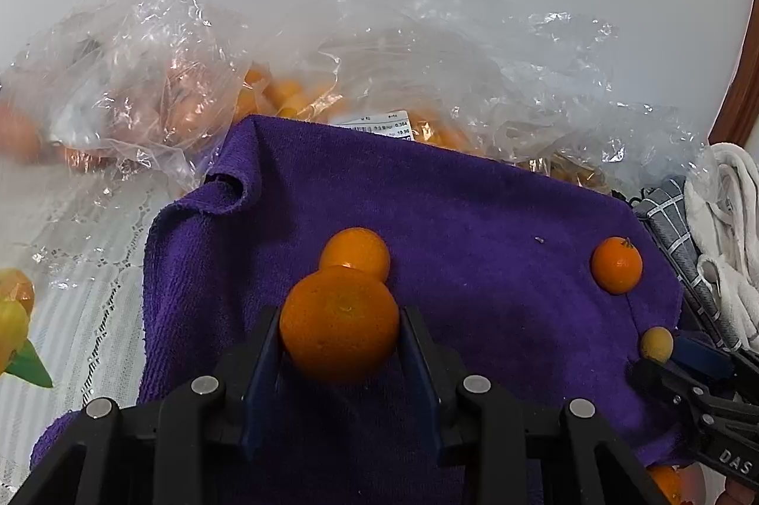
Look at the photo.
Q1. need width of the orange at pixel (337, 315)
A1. 3.6 cm

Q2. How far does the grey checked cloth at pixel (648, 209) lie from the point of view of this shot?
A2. 26.7 cm

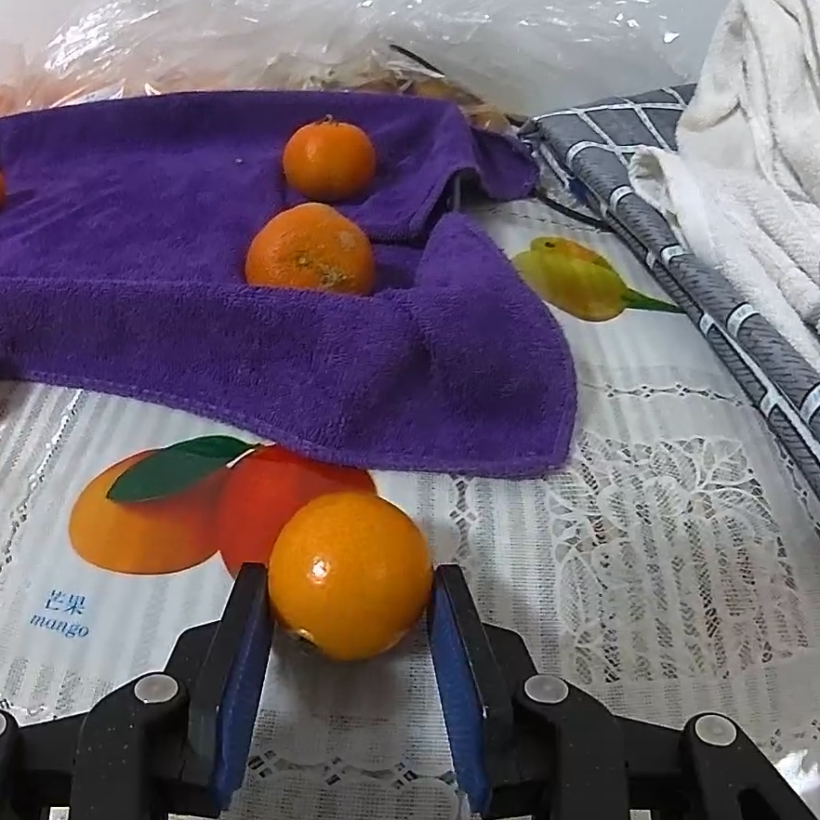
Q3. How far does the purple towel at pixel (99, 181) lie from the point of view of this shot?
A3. 27.9 cm

